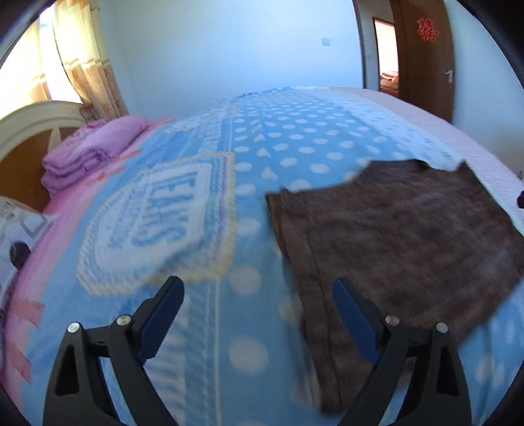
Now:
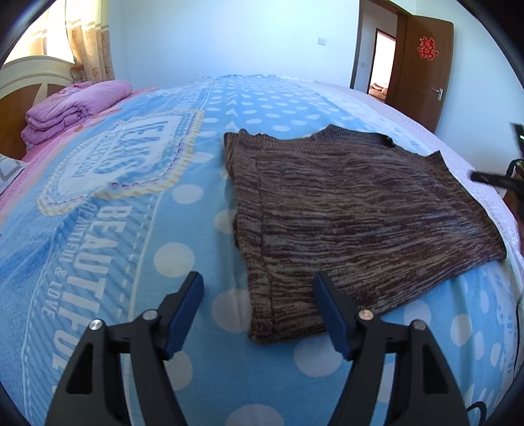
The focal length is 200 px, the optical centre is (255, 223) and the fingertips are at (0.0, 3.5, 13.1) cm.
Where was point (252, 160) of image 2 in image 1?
[304, 236]
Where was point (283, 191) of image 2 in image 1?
[339, 272]
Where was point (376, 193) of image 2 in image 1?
[421, 249]
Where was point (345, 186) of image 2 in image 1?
[393, 249]
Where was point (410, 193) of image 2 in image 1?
[451, 239]
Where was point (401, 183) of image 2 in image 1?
[442, 228]
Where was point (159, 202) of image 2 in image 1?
[218, 294]
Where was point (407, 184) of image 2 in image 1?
[447, 227]
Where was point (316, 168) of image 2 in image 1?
[365, 230]
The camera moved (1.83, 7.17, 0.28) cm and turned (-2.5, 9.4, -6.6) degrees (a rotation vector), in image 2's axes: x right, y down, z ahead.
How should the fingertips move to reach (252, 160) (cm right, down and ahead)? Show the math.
Match in image 1: (304, 236)
Lens distortion: small
Corrected for the turn = (304, 236) rotated by (2.5, -9.4, 6.6) degrees = (269, 231)
Shift in y = 231 − 160 = 71 px
Pixels from centre = 231 − 223 = 8 px
Depth = (focal length × move down − pixels from centre × move ahead) ÷ shift = (200 × 7.17 − 8 × 0.28) ÷ 71 = (1434 − 2.24) ÷ 71 = 1431.76 ÷ 71 = 20.2 cm
Right of the camera ≈ -0.3 cm
Down from the camera ≈ -6.5 cm
From the fingertips = (right, down, depth) − fingertips = (-0.3, -6.5, 20.2) − (0.0, 3.5, 13.1) = (-0.3, -10.0, 7.1) cm
Between the fingers? no
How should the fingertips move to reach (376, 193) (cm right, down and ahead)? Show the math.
Match in image 1: (421, 249)
Lens distortion: too large to triangulate
Estimated depth ≈ 18.0 cm
Right of the camera ≈ 12.6 cm
Down from the camera ≈ -3.1 cm
From the fingertips = (right, down, depth) − fingertips = (12.6, -3.1, 18.0) − (0.0, 3.5, 13.1) = (12.6, -6.6, 4.9) cm
Between the fingers? no
